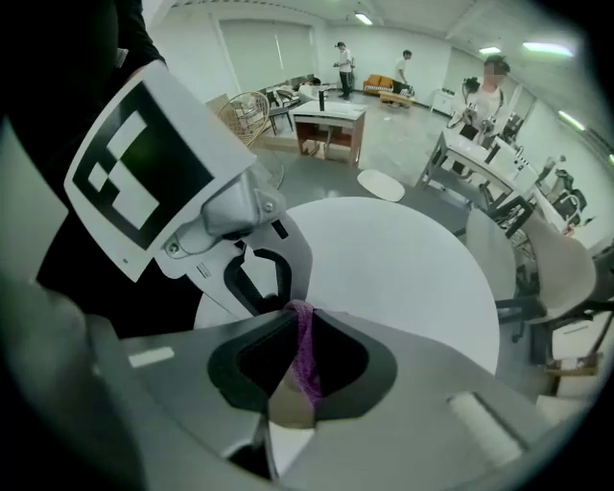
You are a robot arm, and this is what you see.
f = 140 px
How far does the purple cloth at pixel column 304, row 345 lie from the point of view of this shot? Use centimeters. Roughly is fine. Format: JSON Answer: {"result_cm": 8}
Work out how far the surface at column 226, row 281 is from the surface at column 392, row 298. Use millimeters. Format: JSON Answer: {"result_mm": 201}
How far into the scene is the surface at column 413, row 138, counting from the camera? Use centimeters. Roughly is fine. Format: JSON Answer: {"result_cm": 211}
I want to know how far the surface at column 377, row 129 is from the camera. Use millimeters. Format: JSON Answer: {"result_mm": 2306}
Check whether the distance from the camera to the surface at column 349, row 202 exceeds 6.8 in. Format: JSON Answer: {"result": true}
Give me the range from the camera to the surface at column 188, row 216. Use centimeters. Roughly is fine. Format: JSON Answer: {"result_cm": 8}
